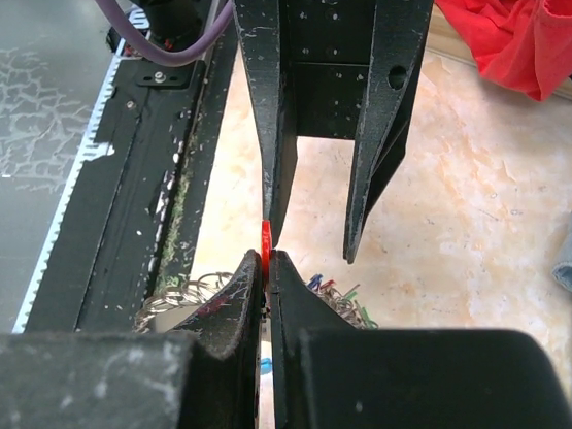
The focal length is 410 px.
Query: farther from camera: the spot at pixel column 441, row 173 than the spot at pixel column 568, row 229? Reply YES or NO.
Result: YES.
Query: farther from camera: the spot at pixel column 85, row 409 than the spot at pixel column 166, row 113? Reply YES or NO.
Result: NO.
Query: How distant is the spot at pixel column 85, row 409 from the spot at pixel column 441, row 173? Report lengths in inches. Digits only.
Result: 16.7
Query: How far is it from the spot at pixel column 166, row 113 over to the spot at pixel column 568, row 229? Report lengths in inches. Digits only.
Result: 16.9
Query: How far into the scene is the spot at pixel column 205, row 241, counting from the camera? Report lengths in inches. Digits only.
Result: 16.2
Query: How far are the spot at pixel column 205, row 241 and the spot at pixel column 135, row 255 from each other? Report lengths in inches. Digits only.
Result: 2.9
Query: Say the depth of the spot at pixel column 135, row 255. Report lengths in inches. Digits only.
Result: 16.3
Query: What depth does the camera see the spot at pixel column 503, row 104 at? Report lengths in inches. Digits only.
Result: 17.1
